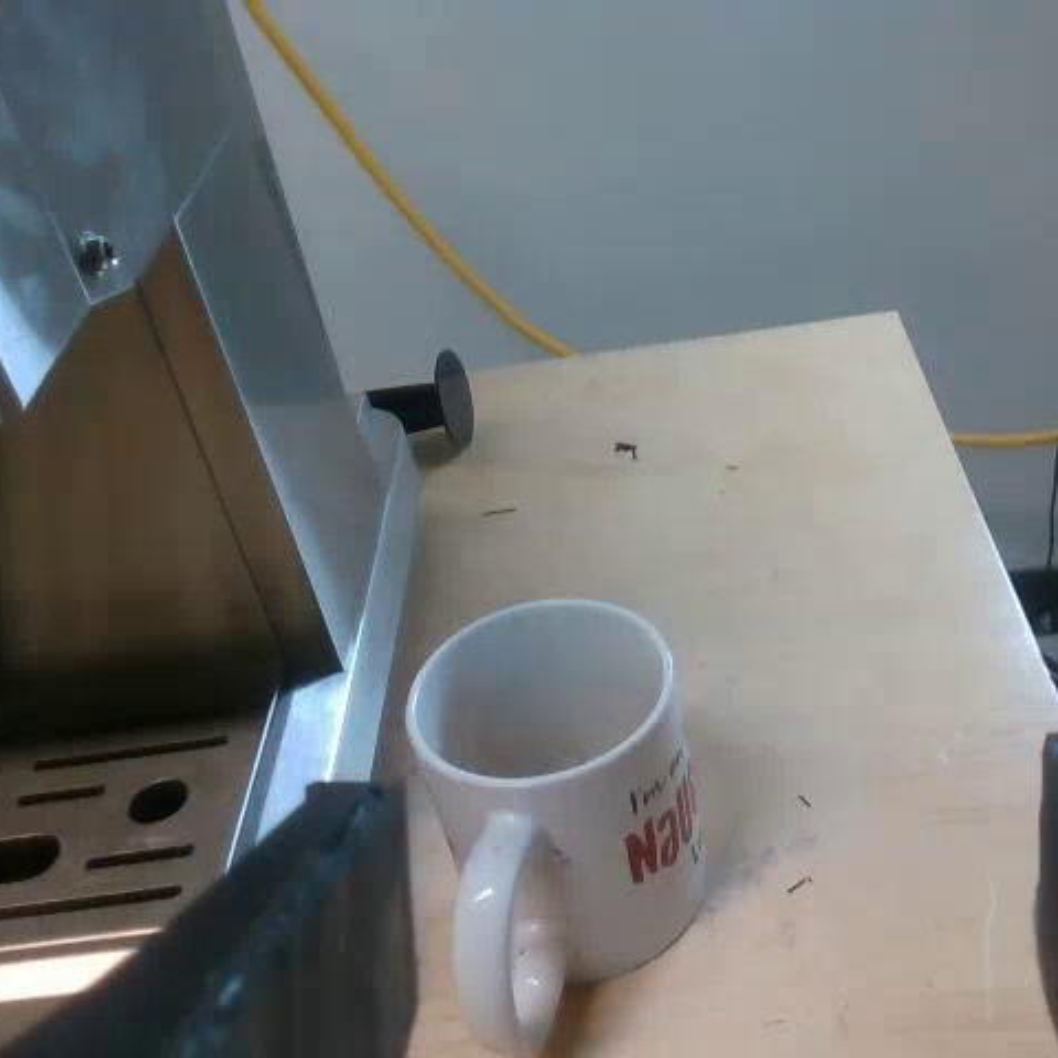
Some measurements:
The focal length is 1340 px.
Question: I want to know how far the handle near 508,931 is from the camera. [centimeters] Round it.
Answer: 36 cm

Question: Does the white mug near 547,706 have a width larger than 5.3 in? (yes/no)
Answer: No

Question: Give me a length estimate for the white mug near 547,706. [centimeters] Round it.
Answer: 12 cm

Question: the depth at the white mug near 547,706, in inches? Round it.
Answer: 18 in

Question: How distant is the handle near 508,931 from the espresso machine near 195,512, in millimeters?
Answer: 184 mm

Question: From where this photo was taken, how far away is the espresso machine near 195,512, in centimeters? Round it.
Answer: 45 cm

